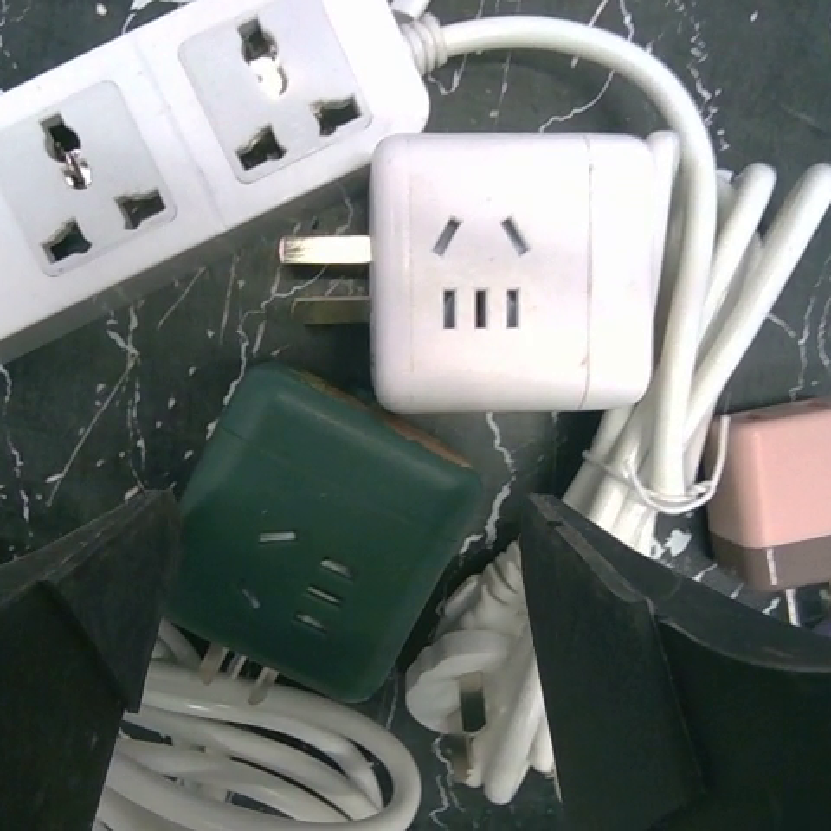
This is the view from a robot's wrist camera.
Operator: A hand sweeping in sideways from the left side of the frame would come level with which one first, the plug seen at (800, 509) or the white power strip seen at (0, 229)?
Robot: the white power strip
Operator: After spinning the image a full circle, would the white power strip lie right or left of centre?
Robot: left
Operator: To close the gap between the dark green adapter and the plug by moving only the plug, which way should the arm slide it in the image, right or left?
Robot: left
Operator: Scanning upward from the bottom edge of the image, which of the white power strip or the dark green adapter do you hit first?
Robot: the dark green adapter
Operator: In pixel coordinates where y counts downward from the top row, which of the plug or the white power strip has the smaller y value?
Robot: the white power strip
